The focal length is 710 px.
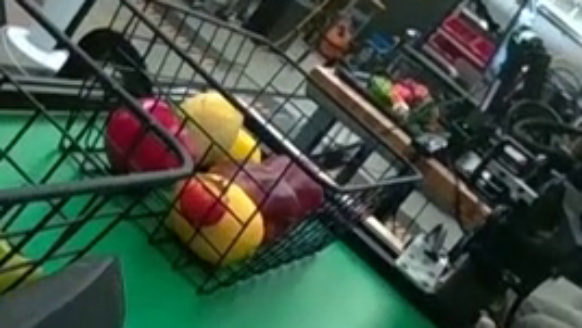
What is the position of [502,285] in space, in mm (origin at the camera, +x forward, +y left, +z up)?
(728, -223, -128)

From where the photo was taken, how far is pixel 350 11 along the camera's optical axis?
5343 millimetres

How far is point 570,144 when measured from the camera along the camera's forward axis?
681 mm

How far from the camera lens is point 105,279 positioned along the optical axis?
101mm

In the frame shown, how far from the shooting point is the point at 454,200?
68.62 inches

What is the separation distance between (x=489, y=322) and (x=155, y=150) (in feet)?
1.414

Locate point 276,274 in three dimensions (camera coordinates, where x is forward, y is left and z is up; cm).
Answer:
(58.5, 1.1, -9.2)

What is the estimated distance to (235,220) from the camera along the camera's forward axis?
495 mm

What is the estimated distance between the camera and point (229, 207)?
0.468m

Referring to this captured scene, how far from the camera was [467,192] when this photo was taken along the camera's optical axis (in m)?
1.737

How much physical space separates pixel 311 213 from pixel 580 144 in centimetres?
25.7

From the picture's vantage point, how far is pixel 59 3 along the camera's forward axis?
3.074m

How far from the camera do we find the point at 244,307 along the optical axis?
1.652ft

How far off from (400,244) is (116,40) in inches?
15.73

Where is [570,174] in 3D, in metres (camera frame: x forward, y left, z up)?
(0.590, -0.239, -0.009)

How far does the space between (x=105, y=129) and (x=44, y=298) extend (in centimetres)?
51.9
